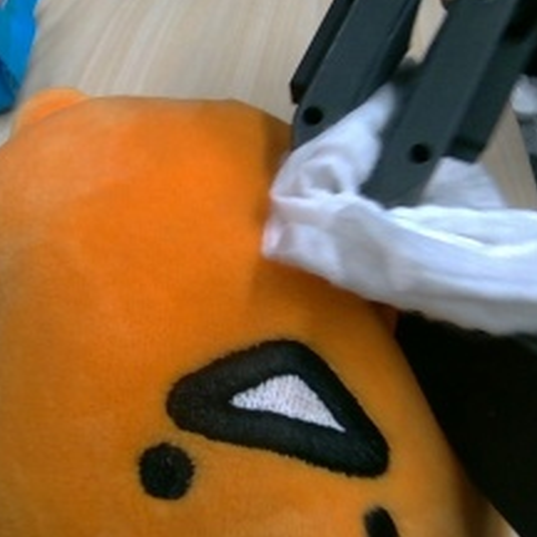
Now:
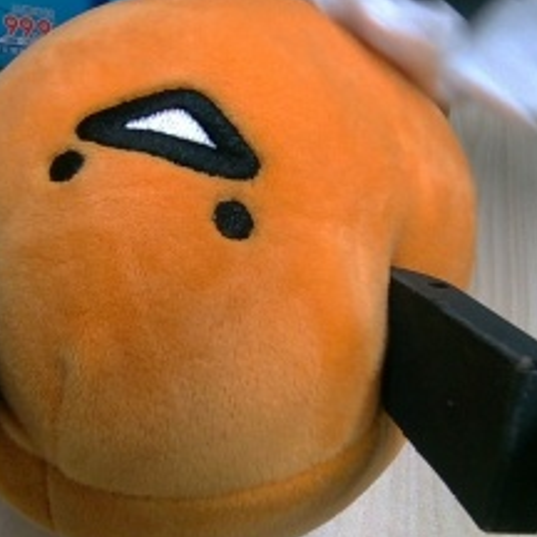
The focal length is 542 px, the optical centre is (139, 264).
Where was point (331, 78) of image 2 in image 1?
[109, 149]
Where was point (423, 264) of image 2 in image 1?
hidden
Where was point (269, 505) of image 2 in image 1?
out of view
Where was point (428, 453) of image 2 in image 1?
on the gripper
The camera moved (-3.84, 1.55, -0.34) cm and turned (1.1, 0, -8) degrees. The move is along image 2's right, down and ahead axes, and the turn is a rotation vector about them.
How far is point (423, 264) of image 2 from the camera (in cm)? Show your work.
In image 1: hidden, so can't triangulate
Estimated depth ≈ 9.7 cm
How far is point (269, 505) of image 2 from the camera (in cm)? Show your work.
In image 1: out of view, so can't triangulate
Estimated depth ≈ 7.5 cm
